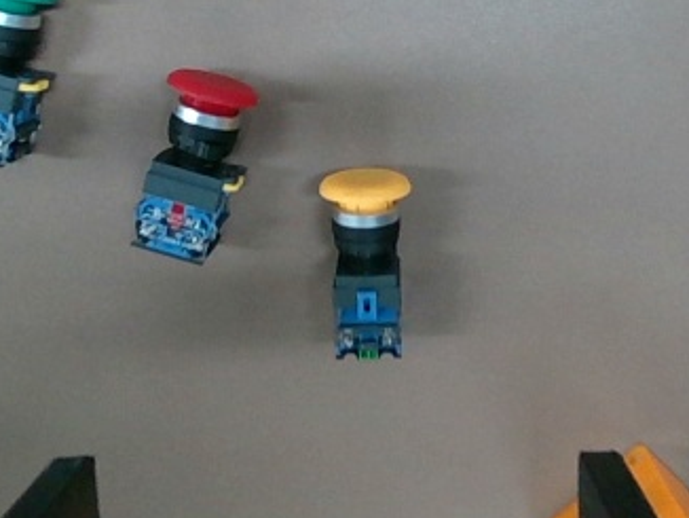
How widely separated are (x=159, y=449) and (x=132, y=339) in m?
0.058

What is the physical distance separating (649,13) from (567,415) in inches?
7.59

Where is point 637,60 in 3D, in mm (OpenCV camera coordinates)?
(130, -88, 348)

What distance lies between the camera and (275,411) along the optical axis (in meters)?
0.408

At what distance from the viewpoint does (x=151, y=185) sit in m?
0.349

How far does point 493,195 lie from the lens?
37.0cm

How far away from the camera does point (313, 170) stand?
37.2 cm

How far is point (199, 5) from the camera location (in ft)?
1.157

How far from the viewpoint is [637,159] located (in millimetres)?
361

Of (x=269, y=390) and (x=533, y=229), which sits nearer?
(x=533, y=229)

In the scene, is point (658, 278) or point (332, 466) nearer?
point (658, 278)

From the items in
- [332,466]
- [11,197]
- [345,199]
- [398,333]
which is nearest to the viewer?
[345,199]

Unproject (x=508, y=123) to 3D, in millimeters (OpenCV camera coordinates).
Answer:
(74, -61, 360)

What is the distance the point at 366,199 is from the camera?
0.336 metres

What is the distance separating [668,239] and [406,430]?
154 mm

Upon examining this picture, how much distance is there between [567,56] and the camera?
1.146 feet

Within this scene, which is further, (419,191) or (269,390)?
(269,390)

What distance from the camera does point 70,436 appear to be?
1.371 feet

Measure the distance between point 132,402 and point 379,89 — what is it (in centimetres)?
19.3

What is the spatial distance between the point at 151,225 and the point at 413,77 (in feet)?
0.429

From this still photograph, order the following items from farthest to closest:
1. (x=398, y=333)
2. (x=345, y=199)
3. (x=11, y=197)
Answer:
(x=11, y=197), (x=398, y=333), (x=345, y=199)

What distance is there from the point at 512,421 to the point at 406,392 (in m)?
0.053

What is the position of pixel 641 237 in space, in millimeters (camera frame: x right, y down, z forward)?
(137, -10, 371)
